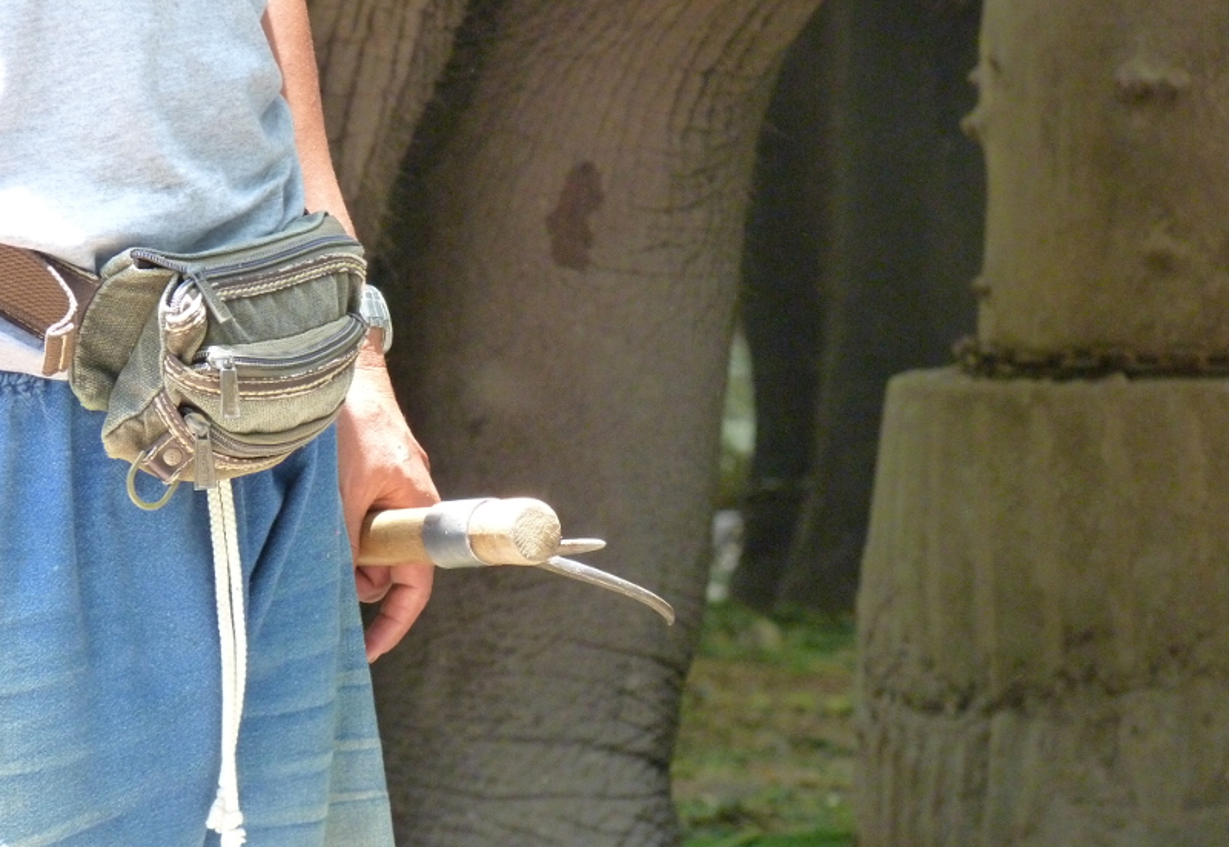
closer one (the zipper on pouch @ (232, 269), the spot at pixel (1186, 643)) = zipper on pouch @ (232, 269)
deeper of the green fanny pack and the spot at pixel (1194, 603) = spot at pixel (1194, 603)
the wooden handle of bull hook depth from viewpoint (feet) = 5.9
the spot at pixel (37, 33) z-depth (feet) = 5.6
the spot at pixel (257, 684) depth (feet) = 5.9
